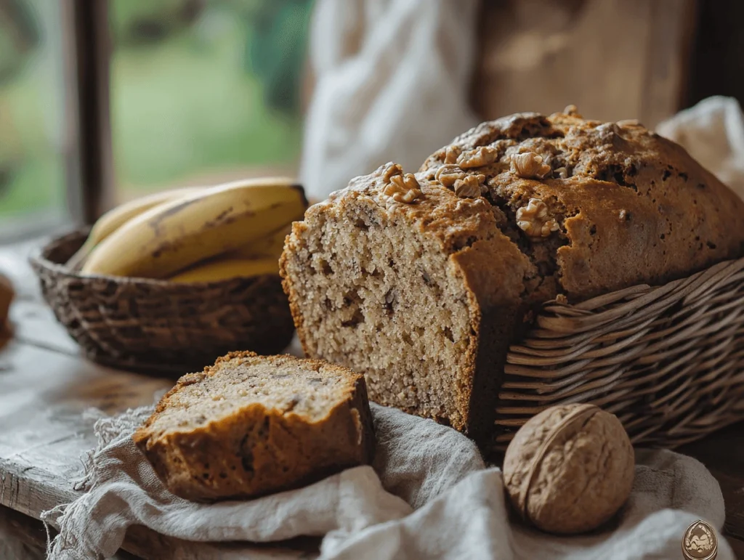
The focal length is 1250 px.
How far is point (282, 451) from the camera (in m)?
0.54
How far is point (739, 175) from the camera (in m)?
0.77
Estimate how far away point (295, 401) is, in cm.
55.6
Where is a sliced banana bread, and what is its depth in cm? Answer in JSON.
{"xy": [258, 428], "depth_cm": 54.1}
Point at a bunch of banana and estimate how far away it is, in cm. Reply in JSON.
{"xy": [197, 234], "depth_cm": 70.7}
